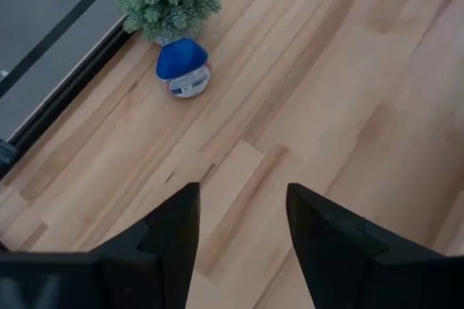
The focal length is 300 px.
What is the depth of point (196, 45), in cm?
37.1
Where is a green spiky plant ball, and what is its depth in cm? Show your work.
Location: (166, 7)
Opposite edges: (121, 11), (217, 11)
Size in the image = 217 - 121 = 96 px
Physical size ~ 13.1 cm
Depth = focal length * physical size / size in the image = 300 * 13.1 / 96 = 40.9 cm
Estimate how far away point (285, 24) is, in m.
0.47
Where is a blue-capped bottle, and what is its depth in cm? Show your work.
Location: (183, 68)
Opposite edges: (156, 68), (209, 68)
Size in the image = 209 - 156 = 53 px
Physical size ~ 7.1 cm
Depth = focal length * physical size / size in the image = 300 * 7.1 / 53 = 40.2 cm
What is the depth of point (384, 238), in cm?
6.6
